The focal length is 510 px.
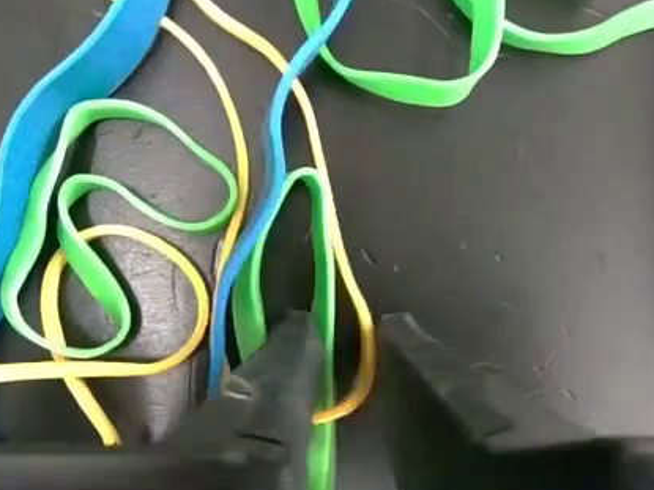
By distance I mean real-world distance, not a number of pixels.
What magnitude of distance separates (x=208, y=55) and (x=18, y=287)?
0.06 m

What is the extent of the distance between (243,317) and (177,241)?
0.02m

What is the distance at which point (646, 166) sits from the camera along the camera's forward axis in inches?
4.47

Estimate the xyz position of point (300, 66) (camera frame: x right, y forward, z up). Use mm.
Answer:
(-5, 102, 35)

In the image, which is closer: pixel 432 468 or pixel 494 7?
pixel 432 468

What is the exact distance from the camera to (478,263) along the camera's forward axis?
10.8cm

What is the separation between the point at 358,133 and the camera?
106mm

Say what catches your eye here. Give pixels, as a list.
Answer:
- broad blue band (16, 161)
- green band (298, 271)
- yellow band (366, 345)

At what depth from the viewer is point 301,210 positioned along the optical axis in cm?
10.4

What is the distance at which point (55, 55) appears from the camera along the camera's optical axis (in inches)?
3.93

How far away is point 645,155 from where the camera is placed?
0.11 metres

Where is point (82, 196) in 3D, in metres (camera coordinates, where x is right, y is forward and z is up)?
(-0.048, 0.099, 0.010)

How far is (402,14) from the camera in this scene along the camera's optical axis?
0.357ft

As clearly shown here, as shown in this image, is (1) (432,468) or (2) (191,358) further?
(2) (191,358)

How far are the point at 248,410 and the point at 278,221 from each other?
4.7cm

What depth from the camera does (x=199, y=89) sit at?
0.338 feet

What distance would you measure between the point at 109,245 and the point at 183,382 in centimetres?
3.0

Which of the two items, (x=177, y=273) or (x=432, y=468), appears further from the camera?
(x=177, y=273)
